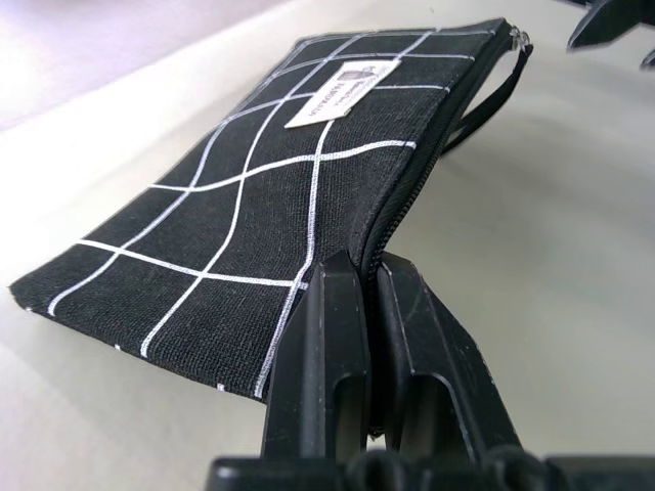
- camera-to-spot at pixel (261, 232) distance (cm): 13.2
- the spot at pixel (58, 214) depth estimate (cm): 17.4
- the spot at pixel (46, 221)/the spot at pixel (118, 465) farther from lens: spot at pixel (46, 221)
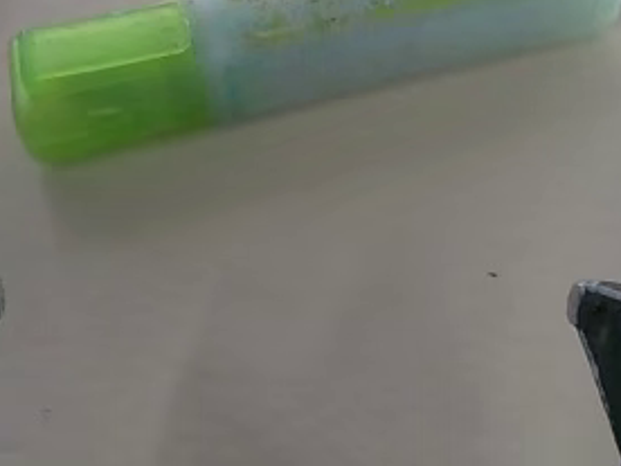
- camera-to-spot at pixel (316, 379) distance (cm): 13.5
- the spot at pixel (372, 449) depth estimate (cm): 12.9
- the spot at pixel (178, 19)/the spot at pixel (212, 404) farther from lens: spot at pixel (178, 19)
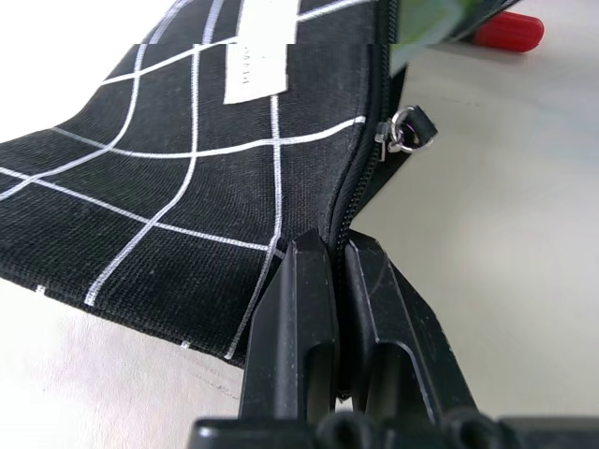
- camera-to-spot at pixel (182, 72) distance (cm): 15.2
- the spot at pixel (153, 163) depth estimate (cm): 14.3
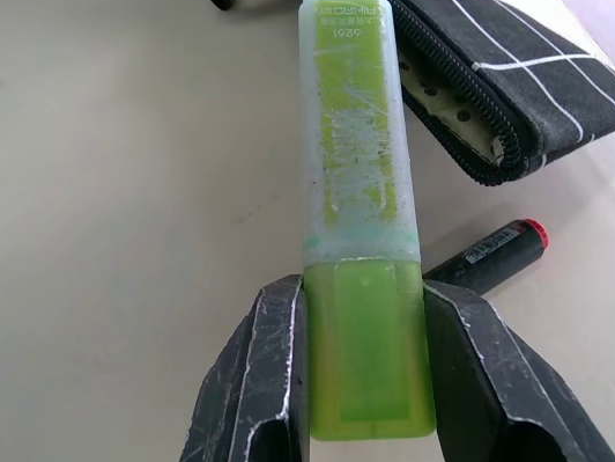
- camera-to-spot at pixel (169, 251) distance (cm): 16.6
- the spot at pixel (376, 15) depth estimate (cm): 11.5
